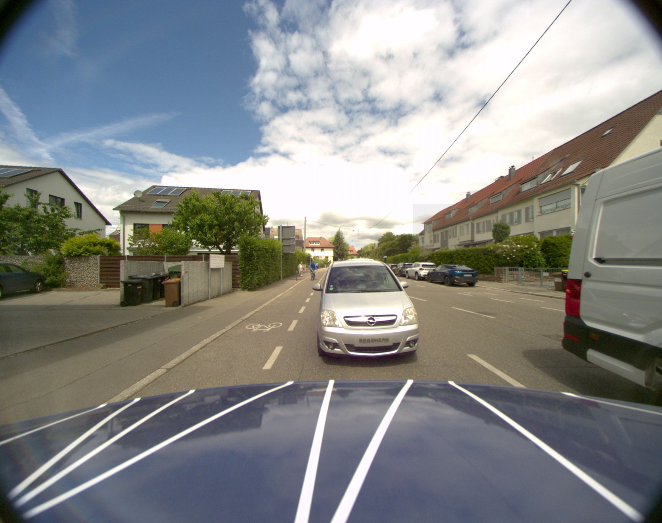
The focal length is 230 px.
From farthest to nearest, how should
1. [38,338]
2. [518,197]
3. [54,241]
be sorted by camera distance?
[518,197] > [54,241] > [38,338]

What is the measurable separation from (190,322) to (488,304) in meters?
10.6

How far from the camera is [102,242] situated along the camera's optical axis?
44.4 feet

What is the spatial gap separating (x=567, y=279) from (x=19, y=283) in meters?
18.5

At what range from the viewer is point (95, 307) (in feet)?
28.7

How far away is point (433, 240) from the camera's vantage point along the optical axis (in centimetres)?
4842

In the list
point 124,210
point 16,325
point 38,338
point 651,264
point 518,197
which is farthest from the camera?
point 518,197

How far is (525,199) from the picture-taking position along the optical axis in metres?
22.8

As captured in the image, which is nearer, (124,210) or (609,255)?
(609,255)

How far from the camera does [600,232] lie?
2437 millimetres

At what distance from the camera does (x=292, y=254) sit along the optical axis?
76.9 feet

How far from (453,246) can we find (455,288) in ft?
28.6

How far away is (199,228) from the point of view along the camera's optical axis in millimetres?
12469

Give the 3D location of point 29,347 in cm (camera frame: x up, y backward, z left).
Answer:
(-166, -466, 607)

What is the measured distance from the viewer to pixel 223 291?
11157 millimetres

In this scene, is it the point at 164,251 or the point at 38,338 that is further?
the point at 164,251

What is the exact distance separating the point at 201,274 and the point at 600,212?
34.9 feet

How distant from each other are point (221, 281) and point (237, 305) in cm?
208

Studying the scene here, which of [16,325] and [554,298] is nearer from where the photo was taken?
[554,298]

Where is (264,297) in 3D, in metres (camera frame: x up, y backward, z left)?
(-1.62, -11.37, 3.32)

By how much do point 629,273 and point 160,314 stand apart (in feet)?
33.2

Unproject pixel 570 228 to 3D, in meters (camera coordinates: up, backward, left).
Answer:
(0.41, -2.74, -2.81)

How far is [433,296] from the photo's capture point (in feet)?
37.6
